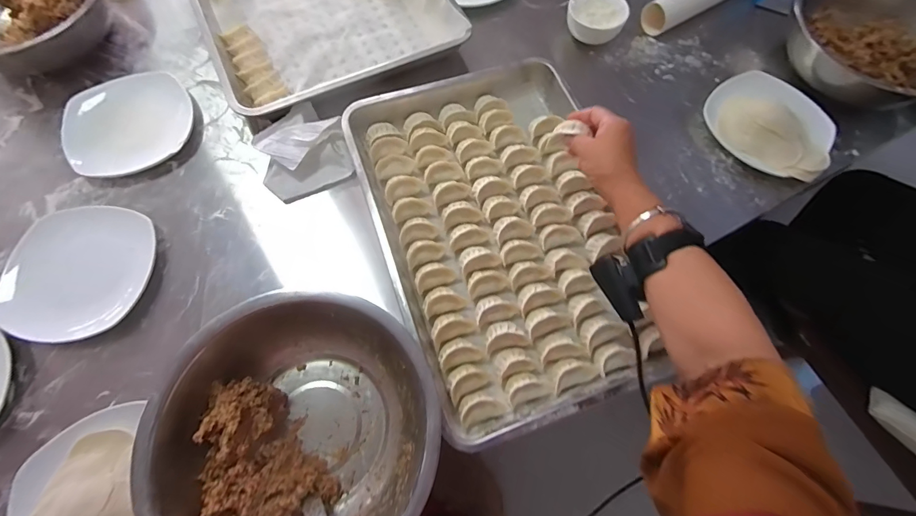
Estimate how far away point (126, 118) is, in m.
0.584
